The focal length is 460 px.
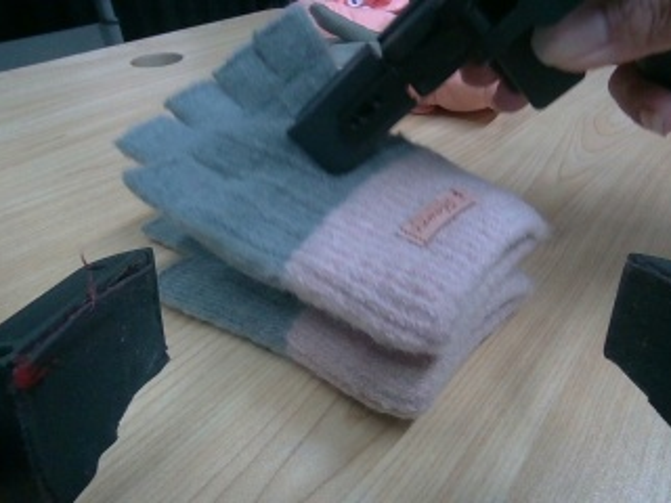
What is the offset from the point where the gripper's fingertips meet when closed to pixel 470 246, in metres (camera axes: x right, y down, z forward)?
(0.029, -0.009, 0.022)

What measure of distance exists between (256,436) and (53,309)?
0.088m

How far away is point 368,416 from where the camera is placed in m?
0.141

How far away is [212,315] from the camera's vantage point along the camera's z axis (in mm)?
170

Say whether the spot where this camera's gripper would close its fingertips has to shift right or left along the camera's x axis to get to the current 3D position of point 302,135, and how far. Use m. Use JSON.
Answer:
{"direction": "left", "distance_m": 0.022}

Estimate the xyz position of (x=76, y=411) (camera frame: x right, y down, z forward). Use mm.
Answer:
(-37, 23, 65)

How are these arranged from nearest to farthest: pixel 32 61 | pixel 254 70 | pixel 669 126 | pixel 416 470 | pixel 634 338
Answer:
1. pixel 634 338
2. pixel 416 470
3. pixel 669 126
4. pixel 254 70
5. pixel 32 61

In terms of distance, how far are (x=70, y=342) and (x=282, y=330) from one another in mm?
98

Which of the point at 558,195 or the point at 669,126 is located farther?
the point at 558,195

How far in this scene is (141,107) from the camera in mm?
348

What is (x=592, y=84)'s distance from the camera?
1.214 feet

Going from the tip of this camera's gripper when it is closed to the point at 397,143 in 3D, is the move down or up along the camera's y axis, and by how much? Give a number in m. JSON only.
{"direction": "up", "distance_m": 0.048}

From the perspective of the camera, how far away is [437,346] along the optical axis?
0.126 metres

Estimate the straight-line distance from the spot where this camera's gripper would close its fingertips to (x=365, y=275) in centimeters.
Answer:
2.0

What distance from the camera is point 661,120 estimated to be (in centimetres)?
15.2

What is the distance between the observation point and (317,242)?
14.4 centimetres

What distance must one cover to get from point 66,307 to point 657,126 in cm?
18.2

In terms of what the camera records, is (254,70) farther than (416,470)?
Yes

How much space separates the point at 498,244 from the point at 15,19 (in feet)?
5.970

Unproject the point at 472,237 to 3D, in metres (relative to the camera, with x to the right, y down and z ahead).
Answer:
(0.042, -0.004, 0.137)

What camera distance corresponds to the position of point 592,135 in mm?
295

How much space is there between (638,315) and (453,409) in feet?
0.241

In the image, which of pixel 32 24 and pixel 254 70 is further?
pixel 32 24

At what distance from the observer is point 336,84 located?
0.145 meters

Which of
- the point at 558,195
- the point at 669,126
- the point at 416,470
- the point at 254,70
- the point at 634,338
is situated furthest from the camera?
the point at 558,195

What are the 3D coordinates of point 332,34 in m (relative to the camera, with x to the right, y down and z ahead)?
(-0.002, -0.172, 0.360)
